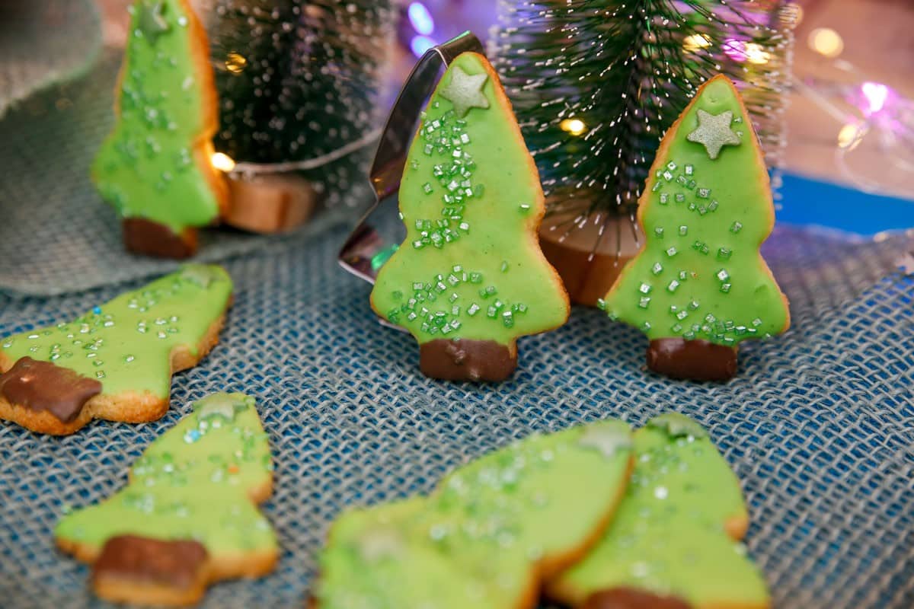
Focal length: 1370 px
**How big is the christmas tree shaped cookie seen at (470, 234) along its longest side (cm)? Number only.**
7.9

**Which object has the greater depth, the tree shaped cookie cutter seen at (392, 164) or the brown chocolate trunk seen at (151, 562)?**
tree shaped cookie cutter

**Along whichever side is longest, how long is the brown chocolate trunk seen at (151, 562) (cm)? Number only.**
2.2

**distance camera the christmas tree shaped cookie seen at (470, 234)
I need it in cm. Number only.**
33.2

